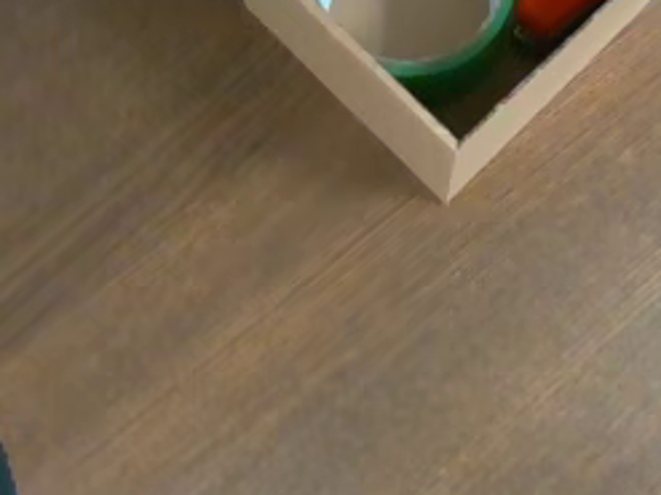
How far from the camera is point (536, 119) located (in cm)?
39.1

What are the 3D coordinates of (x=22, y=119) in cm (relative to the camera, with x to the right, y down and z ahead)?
(-13.9, -6.0, 41.6)

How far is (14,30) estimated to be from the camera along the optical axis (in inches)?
16.64

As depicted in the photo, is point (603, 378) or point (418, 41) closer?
point (603, 378)

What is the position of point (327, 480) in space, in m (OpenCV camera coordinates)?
(0.000, 0.098, 0.381)

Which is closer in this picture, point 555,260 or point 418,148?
point 418,148

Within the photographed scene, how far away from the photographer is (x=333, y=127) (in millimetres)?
400

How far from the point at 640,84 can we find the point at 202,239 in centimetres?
21.3

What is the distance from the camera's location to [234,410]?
0.39 meters

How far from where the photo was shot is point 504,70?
390 mm

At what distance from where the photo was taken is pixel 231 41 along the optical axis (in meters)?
0.41

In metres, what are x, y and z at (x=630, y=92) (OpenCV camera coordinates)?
(0.140, -0.072, 0.387)

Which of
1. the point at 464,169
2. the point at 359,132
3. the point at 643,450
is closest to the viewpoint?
the point at 464,169

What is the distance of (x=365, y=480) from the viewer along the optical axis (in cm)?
38.0

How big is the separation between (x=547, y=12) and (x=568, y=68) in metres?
0.03

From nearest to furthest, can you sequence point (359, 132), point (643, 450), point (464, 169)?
point (464, 169)
point (643, 450)
point (359, 132)

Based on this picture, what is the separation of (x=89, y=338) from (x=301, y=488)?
0.11 metres

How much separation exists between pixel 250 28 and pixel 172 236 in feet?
0.34

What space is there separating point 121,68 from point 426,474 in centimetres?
23.0

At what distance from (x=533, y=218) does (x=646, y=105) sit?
7.6 centimetres

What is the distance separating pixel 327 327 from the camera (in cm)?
38.9

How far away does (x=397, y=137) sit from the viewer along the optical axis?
1.168 ft

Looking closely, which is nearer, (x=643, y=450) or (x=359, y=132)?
(x=643, y=450)
